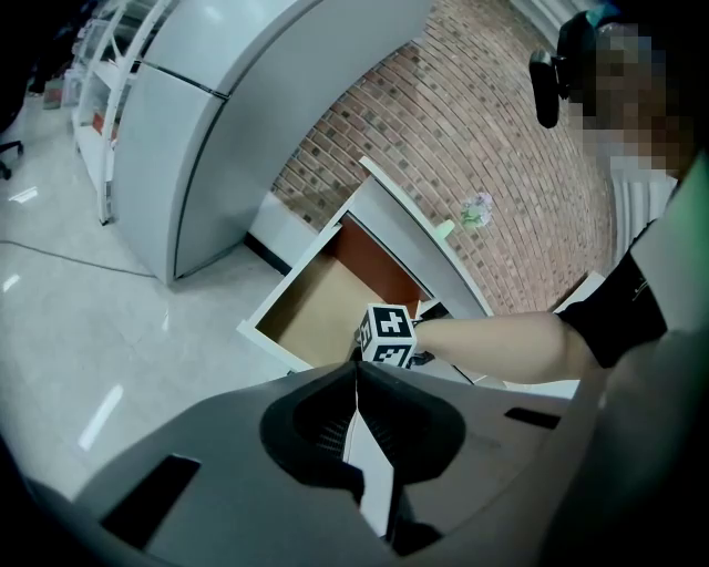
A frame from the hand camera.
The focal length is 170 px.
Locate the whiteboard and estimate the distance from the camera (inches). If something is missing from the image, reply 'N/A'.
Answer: N/A
